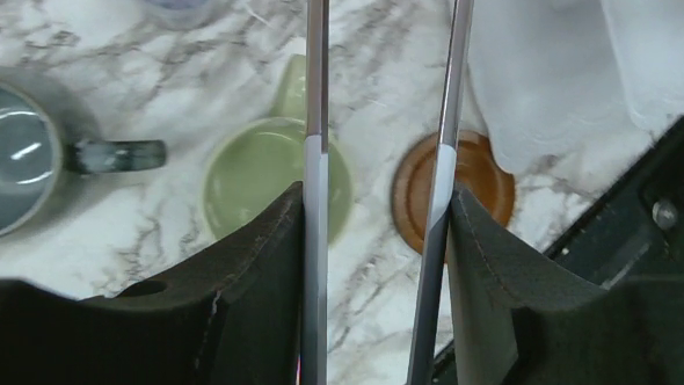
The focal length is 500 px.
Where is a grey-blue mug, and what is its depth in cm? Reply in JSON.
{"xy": [7, 145], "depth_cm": 30.1}
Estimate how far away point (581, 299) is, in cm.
6.6
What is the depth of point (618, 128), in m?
0.48
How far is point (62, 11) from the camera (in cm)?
31.6
